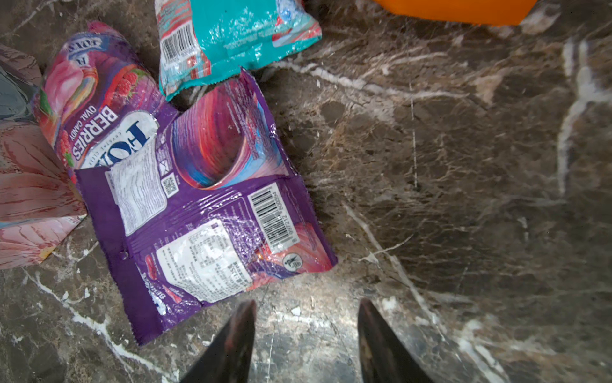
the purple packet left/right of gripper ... Left
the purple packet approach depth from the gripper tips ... 4.9 cm
